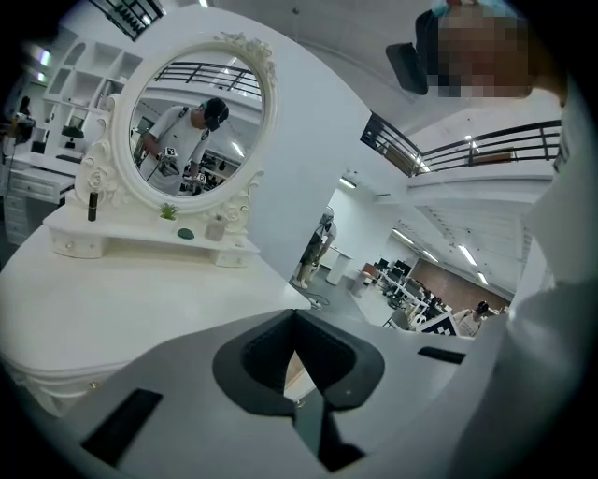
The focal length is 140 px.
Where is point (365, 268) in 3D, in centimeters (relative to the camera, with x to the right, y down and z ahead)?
(189.7, 82.4, 363.5)

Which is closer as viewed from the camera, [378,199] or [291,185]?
[291,185]

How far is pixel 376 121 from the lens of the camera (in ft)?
7.009

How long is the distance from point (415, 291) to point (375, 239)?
7.563 feet

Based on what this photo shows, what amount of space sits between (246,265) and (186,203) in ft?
1.089

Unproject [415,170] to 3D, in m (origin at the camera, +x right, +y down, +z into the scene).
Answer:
(2.558, -1.485, 2.351)

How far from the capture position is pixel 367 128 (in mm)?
2180

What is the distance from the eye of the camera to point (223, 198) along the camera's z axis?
49.1cm

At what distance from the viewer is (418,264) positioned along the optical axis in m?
4.266

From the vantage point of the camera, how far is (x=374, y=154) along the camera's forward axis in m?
2.154

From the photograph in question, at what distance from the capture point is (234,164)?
1.618ft

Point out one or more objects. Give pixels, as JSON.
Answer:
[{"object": "tabletop", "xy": [112, 300]}, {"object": "oval mirror", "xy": [192, 123]}]

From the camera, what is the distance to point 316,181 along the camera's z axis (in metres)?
0.845

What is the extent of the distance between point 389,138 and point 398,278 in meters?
4.238

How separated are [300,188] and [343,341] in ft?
2.788

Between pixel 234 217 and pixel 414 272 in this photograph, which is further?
pixel 414 272

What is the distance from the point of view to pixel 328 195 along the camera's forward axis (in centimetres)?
89.6

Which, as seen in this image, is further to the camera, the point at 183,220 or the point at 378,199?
the point at 378,199
